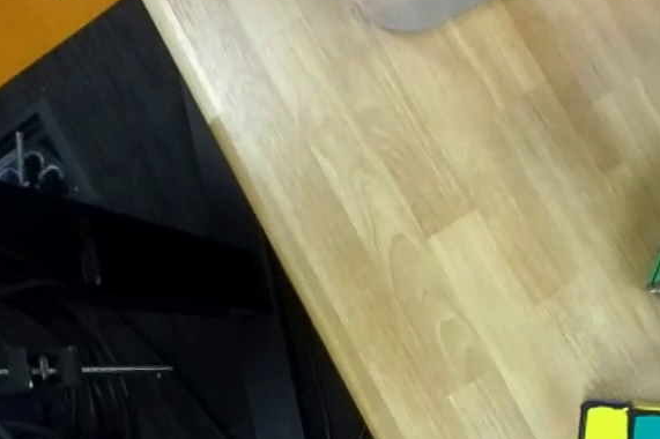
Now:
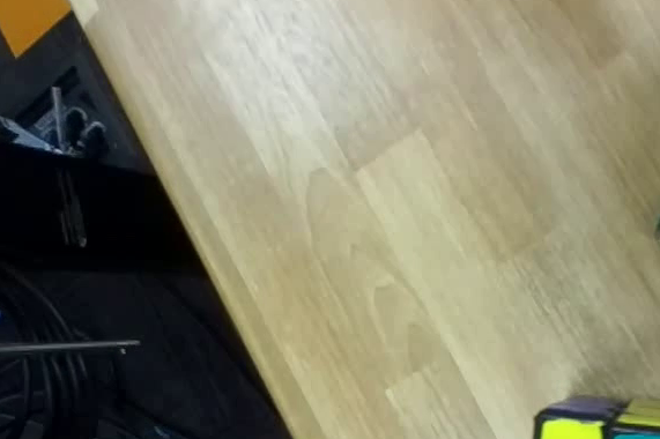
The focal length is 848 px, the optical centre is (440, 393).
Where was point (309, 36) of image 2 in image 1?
[394, 140]
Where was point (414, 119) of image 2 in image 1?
[472, 202]
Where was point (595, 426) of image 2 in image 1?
[623, 411]
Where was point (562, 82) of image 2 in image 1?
[579, 182]
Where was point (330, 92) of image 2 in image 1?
[409, 181]
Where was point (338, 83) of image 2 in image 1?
[415, 175]
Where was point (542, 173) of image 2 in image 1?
[565, 244]
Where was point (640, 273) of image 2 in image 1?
[633, 313]
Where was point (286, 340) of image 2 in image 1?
[370, 359]
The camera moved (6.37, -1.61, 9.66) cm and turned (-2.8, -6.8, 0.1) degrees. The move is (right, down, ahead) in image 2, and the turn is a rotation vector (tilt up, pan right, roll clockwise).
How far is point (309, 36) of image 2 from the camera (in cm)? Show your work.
In image 1: (394, 140)
Lens distortion: small
Without the rotation = (394, 140) rotated by (2.8, 6.8, -0.1) degrees = (494, 94)
Shift in x = 494 − 309 = 185 px
Pixels from centre = 494 − 440 = 54 px
Depth = (focal length × move right − pixels from centre × move ahead) / shift = (848 × 6.37 − 54 × 9.66) / 185 = (5401.76 − 521.64) / 185 = 4880.12 / 185 = 26.4 cm
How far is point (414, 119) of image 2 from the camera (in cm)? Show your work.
In image 1: (472, 202)
Lens distortion: small
Without the rotation = (472, 202) rotated by (2.8, 6.8, -0.1) degrees = (574, 155)
Shift in x = 574 − 414 = 160 px
Pixels from centre = 574 − 440 = 134 px
Depth = (focal length × move right − pixels from centre × move ahead) / shift = (848 × 6.37 − 134 × 9.66) / 160 = (5401.76 − 1294.44) / 160 = 4107.32 / 160 = 25.7 cm
